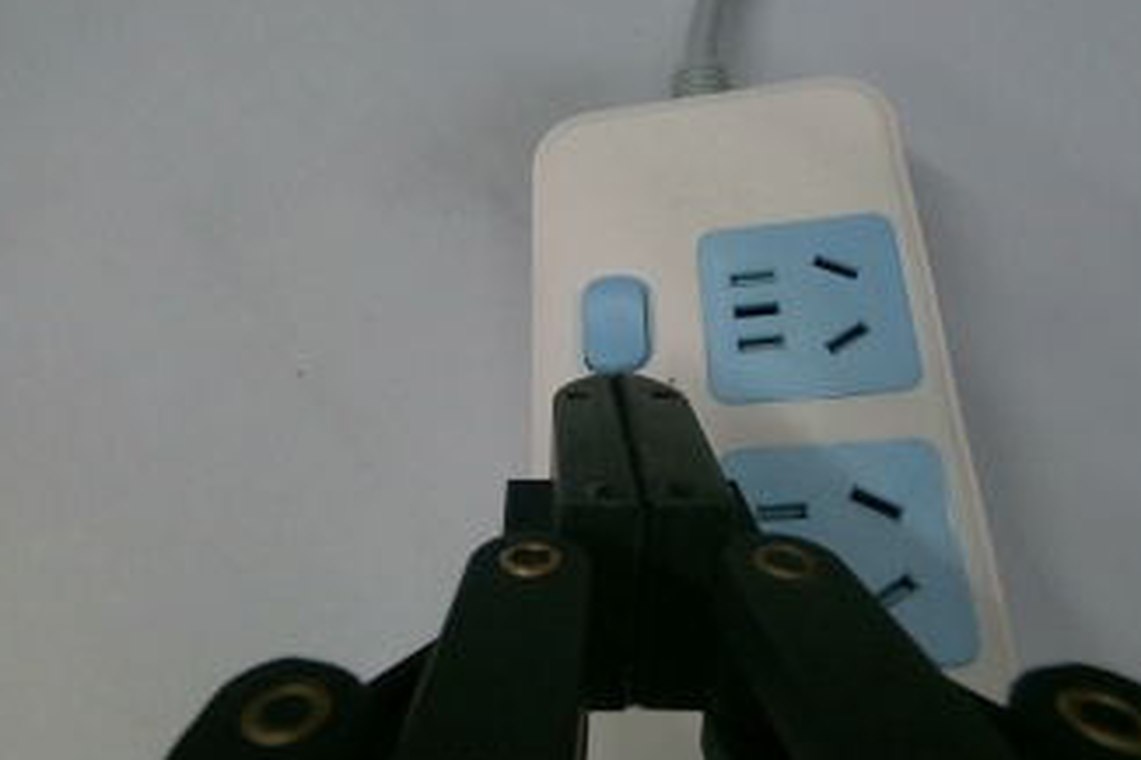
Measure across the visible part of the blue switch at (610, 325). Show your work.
Physical size ≈ 1.1 cm
Endpoints: (582, 325), (645, 325)
Size in the image = 645 - 582 = 63 px
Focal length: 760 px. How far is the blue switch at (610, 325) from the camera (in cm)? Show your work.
Depth = focal length × physical size / size in the image = 760 × 1.1 / 63 = 13.3 cm
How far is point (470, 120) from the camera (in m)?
0.20
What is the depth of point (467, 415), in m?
0.17
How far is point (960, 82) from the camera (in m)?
0.17
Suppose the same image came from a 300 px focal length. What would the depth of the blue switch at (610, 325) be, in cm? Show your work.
Depth = focal length × physical size / size in the image = 300 × 1.1 / 63 = 5.2 cm
